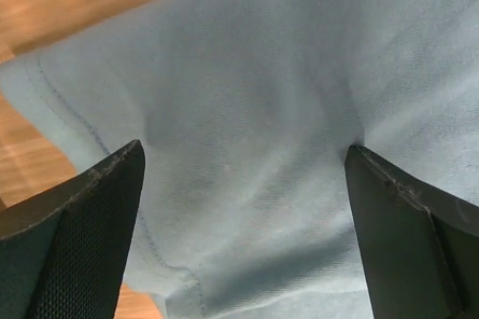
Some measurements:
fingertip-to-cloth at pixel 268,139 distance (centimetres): 0.9
